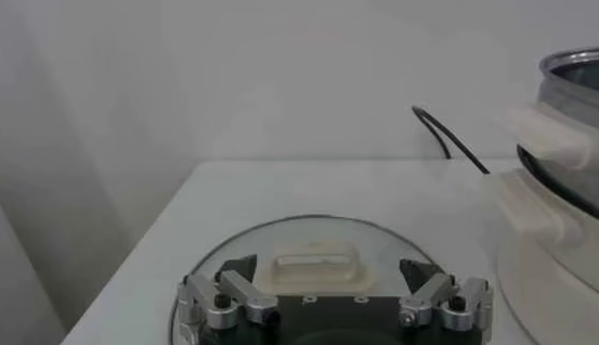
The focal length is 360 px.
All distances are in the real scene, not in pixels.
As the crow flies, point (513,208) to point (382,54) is 36.0cm.
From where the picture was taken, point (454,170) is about 57.6cm away.
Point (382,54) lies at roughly 55.2cm from the camera.
